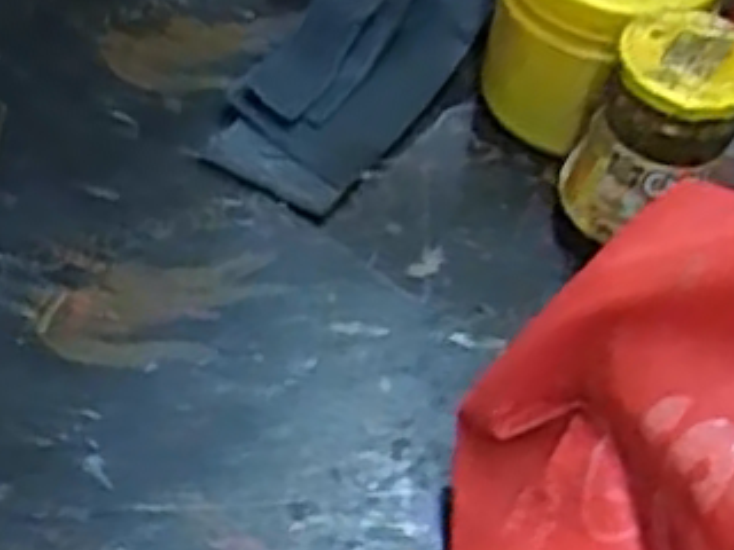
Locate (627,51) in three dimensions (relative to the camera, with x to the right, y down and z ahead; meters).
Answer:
(0.101, -0.087, 0.550)

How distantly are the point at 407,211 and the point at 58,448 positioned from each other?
203 mm

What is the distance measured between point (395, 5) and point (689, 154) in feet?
0.53

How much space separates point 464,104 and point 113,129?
0.17 meters

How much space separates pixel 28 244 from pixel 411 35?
21.3 cm

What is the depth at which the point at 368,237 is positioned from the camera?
61.4cm

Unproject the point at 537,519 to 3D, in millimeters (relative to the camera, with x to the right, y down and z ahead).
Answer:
(58, 82, 465)

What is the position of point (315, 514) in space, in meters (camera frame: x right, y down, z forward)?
(-0.019, 0.090, 0.517)

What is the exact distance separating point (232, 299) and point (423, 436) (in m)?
0.10

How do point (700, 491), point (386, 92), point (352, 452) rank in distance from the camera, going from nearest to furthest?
point (700, 491)
point (352, 452)
point (386, 92)

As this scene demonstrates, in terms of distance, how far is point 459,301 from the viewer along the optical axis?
23.45 inches

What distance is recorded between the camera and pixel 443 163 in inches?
26.07

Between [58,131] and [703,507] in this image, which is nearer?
[703,507]

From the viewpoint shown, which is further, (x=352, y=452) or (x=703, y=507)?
(x=352, y=452)

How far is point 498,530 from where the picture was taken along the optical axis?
0.47m

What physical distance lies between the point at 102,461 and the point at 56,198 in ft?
0.48

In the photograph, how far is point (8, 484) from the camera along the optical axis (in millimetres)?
511

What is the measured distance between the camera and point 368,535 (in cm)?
51.3

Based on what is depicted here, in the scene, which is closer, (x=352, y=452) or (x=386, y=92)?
(x=352, y=452)

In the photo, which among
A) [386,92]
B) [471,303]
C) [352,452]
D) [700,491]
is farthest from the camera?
[386,92]

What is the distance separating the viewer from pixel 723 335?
1.381ft

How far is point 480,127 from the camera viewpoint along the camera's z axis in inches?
26.05

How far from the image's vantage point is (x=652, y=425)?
43.0 centimetres
